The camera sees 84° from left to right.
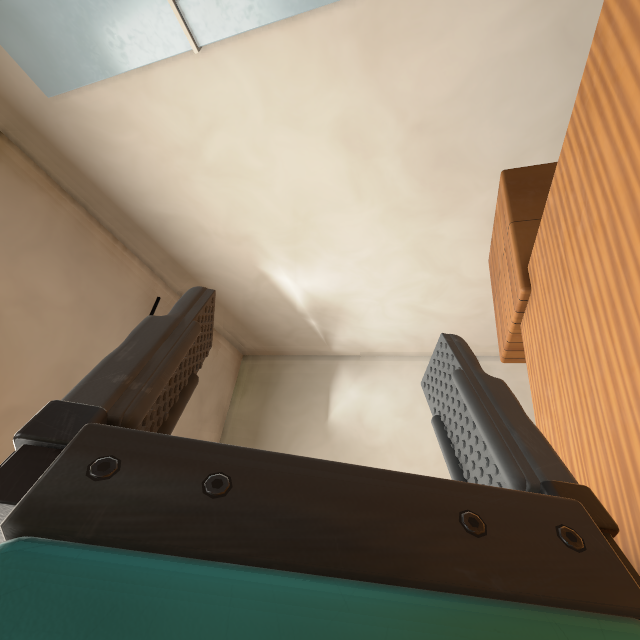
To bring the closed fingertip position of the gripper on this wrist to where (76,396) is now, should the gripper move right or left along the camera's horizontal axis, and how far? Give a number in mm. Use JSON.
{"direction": "left", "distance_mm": 57}

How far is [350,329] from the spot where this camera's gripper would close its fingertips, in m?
3.15

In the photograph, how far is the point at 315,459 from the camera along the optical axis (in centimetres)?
6.5

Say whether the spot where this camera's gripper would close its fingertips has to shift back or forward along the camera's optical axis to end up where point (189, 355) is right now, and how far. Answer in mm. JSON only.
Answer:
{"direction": "back", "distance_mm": 32}

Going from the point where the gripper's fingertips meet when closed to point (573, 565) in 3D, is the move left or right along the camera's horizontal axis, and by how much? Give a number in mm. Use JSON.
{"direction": "right", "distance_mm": 39}

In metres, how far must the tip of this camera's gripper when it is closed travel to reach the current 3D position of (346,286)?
2.58

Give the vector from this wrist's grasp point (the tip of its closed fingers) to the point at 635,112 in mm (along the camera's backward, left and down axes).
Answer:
(-186, -301, -208)

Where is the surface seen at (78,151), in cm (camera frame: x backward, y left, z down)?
(-196.8, 134.4, -93.8)

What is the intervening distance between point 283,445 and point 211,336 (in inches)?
140.46

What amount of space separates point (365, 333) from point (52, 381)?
236.8 centimetres

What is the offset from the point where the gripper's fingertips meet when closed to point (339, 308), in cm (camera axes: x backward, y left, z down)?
(-284.2, -16.3, -10.6)

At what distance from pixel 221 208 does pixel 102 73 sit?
825 mm

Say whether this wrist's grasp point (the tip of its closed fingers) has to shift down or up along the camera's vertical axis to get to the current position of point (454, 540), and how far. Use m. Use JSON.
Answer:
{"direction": "down", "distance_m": 0.027}

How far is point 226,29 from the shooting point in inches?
52.57

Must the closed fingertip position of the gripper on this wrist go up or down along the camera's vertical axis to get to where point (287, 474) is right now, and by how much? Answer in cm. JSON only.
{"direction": "down", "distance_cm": 1.8}

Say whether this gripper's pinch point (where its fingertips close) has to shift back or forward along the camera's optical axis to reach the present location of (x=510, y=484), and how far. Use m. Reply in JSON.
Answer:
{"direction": "back", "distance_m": 0.067}

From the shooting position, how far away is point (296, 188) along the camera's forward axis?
77.70 inches

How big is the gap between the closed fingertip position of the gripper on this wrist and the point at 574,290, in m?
0.51

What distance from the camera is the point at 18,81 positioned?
1.67 metres

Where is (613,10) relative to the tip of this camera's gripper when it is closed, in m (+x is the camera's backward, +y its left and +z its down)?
(-0.221, -0.309, -0.336)
